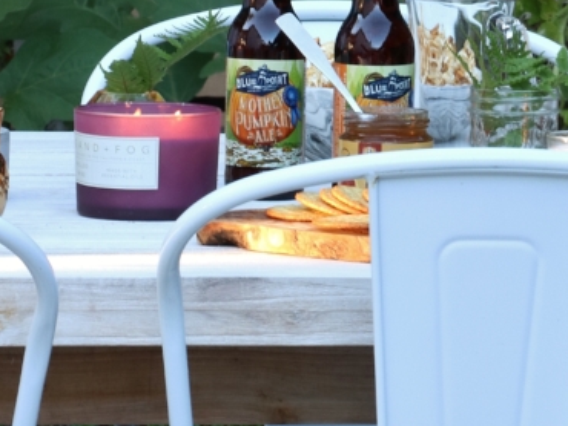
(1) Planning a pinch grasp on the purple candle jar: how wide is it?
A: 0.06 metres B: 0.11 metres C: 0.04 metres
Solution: B
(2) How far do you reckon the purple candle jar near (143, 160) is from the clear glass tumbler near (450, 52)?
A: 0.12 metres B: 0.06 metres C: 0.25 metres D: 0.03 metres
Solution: C
